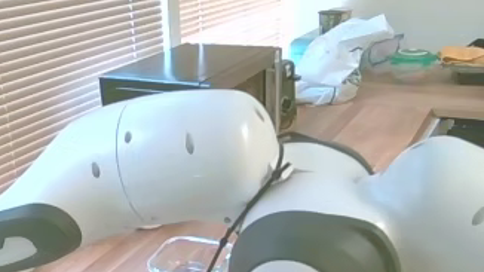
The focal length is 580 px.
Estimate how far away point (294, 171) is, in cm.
46.0
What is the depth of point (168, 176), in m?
0.440
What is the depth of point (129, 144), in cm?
44.9
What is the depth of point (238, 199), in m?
0.447
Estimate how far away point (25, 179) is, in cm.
48.3
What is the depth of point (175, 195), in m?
0.447
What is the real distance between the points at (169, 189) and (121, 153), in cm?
4.8
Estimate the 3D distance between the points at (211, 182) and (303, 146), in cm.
10.8
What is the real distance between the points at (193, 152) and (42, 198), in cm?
13.0
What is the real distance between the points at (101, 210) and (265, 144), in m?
0.141
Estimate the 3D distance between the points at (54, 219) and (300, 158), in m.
0.206
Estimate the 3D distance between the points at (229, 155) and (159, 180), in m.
0.057
